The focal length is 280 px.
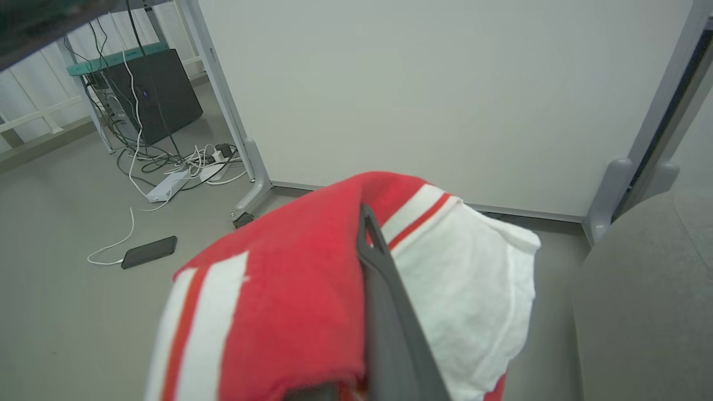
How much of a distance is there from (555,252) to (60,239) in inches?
65.02

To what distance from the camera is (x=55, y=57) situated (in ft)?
5.38

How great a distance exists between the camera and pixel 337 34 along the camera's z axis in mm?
579

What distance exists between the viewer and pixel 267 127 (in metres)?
0.81

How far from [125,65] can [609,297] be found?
1.96m

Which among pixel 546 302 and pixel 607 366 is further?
pixel 546 302

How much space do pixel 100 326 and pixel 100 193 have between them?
86.9 cm

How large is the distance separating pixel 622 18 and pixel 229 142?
5.291 feet

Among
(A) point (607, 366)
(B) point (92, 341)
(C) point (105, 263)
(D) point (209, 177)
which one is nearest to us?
(A) point (607, 366)

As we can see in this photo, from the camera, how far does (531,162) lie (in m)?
0.59

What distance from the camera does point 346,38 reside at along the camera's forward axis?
577 mm

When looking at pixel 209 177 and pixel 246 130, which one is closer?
pixel 246 130

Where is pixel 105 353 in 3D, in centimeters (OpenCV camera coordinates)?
(-57.5, 36.0, 59.6)

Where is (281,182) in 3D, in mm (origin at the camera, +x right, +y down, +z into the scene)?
(-250, -55, 939)

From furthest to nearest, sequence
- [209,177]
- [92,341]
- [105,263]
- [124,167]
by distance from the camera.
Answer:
[124,167] > [209,177] > [105,263] > [92,341]

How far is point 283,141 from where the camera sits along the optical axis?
819mm

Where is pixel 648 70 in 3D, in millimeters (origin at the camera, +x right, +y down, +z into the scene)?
(495, -215, 425)

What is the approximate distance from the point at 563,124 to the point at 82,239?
151.9cm

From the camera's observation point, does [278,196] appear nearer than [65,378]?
No

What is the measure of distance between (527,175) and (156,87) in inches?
77.67

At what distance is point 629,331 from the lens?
27.2 cm

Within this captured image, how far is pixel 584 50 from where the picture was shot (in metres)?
0.45

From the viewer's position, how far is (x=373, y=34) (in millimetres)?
554
